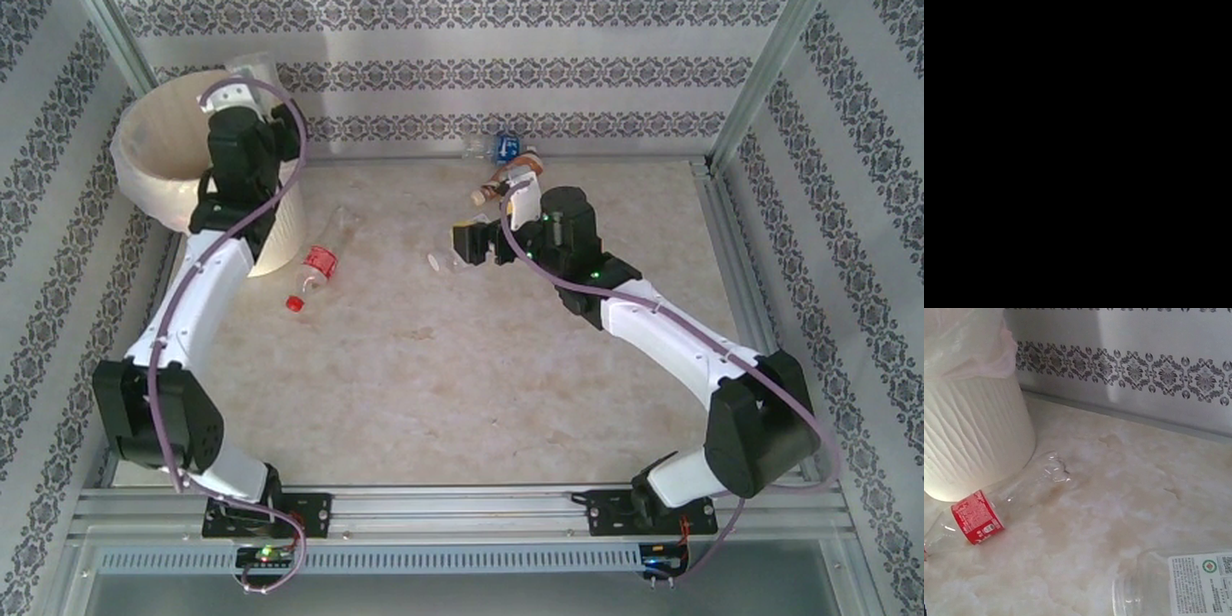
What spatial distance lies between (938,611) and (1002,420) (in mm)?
266

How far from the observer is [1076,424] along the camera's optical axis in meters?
0.599

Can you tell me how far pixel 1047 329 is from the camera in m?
0.611

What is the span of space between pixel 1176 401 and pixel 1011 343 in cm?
27.2

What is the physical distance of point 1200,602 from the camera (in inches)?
10.76

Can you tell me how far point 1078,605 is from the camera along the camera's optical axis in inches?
13.78

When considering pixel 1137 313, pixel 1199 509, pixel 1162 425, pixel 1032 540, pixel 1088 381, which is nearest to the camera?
pixel 1199 509

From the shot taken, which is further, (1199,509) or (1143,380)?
(1143,380)

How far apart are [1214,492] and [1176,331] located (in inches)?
8.94

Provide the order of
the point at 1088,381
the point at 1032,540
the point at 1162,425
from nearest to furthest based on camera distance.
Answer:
the point at 1032,540 → the point at 1162,425 → the point at 1088,381

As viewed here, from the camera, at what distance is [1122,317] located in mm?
497

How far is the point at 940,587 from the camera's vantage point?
410 mm

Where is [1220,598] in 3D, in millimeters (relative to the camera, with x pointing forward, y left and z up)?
(272, -123, -117)

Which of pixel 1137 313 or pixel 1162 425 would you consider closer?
pixel 1137 313

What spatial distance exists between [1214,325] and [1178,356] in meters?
0.069

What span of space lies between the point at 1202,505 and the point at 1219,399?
0.173 metres

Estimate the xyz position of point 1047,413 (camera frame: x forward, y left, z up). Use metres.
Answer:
(0.653, 0.060, 0.095)

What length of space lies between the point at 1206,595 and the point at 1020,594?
0.209 m

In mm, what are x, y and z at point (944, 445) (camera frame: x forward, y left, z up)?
(442, 181, 22)

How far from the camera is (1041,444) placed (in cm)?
58.1

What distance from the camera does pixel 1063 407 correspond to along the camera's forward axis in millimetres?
653

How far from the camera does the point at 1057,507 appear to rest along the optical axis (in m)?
0.462

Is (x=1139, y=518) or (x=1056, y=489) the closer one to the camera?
(x=1139, y=518)
